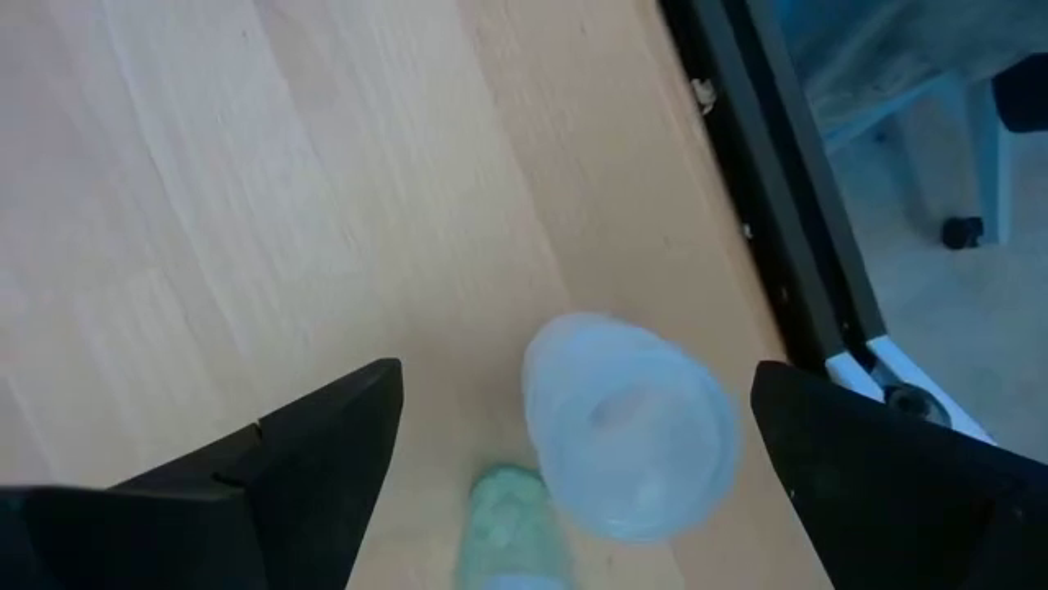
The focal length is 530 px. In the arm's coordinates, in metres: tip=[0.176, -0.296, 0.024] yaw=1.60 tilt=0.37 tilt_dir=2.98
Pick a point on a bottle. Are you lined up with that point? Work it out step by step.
Bottle: at (627, 407)
Where the gripper would land: (578, 392)
Error right in the image: about 0.003 m
Error up in the image: about 0.002 m
Image right, in the arm's axes = (cos(yaw), sin(yaw)) = (cos(1.60), sin(1.60)) = (-0.029, 1.000)
Image up, in the arm's axes = (-sin(yaw), cos(yaw)) = (-1.000, -0.029)
Move = error right * image right + error up * image up = 0.003 * (-0.029, 1.000) + 0.002 * (-1.000, -0.029) = (-0.002, 0.003) m
New position = tip + move = (0.176, -0.296) + (-0.002, 0.003) = (0.174, -0.293) m
Distance to move = sqrt((-0.002)^2 + 0.003^2) = 0.004 m
Lined up (within 0.02 m)? 0.004 < 0.02, so yes
